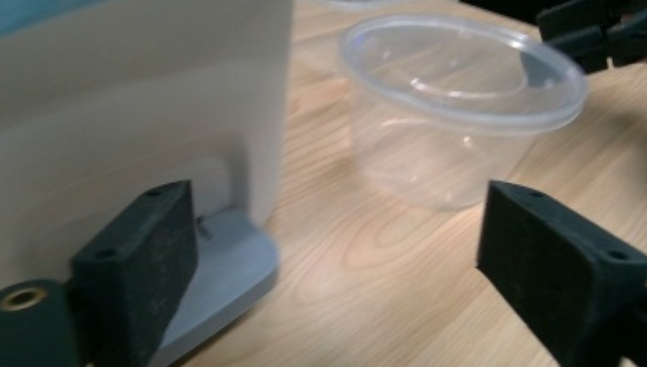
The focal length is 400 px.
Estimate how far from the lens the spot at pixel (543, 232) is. about 7.8 centimeters
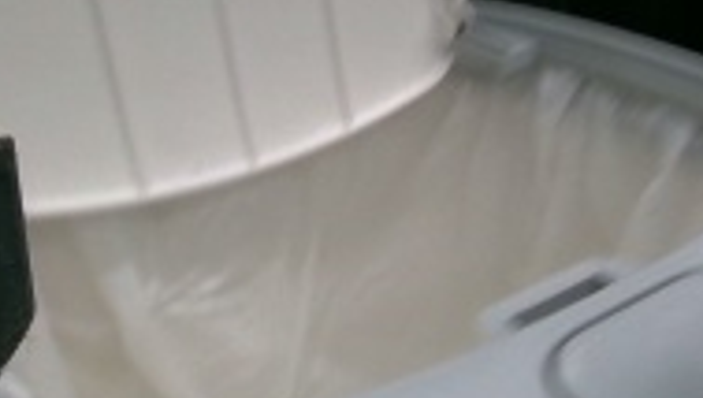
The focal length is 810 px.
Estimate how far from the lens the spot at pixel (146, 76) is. about 21.1 centimeters
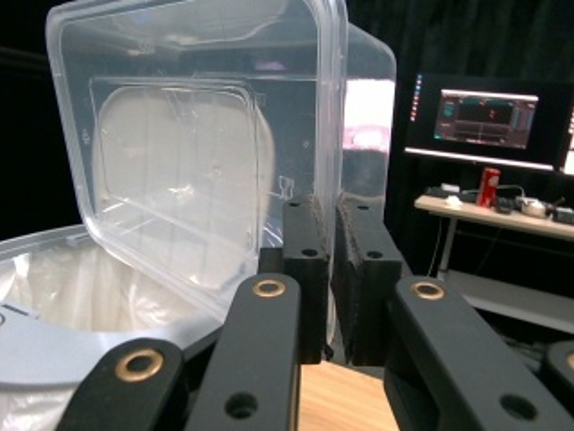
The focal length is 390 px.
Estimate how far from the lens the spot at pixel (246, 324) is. about 6.3 centimeters
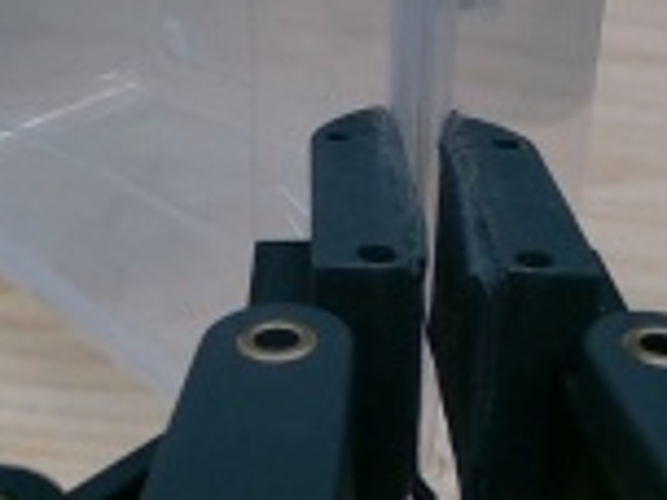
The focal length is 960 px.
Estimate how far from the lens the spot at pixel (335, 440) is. about 6.3 centimeters
